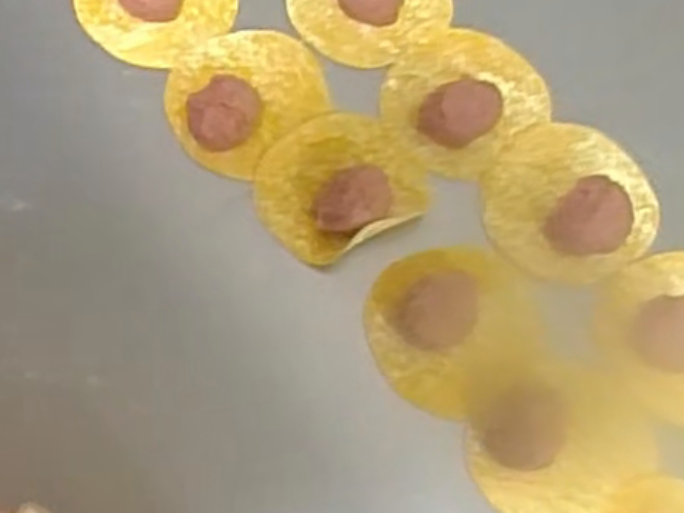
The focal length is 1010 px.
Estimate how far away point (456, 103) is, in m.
0.498
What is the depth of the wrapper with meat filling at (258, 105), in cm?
50.7
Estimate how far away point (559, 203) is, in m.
0.485
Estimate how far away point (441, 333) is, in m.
0.468
